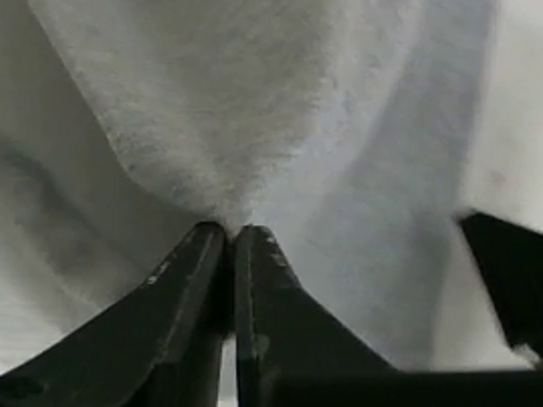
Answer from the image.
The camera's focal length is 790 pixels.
Looking through the camera, the spot at (x=47, y=242) is about 32 centimetres away.
Along the camera's viewing axis, the spot at (x=43, y=119) is 31 centimetres out.
From the lens, the spot at (x=247, y=244) is about 13 centimetres away.
Looking at the spot at (x=537, y=29) and the spot at (x=13, y=144), the camera sits closer to the spot at (x=13, y=144).
The segment joining the spot at (x=13, y=144) and the spot at (x=537, y=29) has a length of 34 centimetres.
Seen from the camera, the spot at (x=344, y=222) lies at a depth of 42 centimetres.
Along the camera's viewing axis, the spot at (x=192, y=248) is 13 centimetres out.
